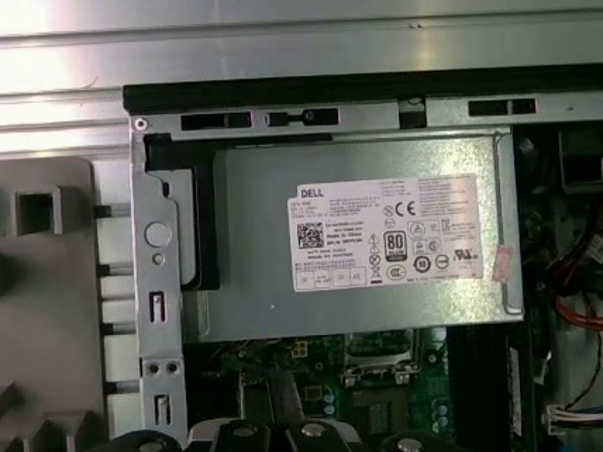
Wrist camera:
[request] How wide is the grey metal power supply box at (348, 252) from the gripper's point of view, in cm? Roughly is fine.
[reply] 7 cm
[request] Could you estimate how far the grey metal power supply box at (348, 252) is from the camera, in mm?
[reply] 223 mm
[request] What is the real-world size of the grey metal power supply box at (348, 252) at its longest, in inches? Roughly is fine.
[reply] 5 in
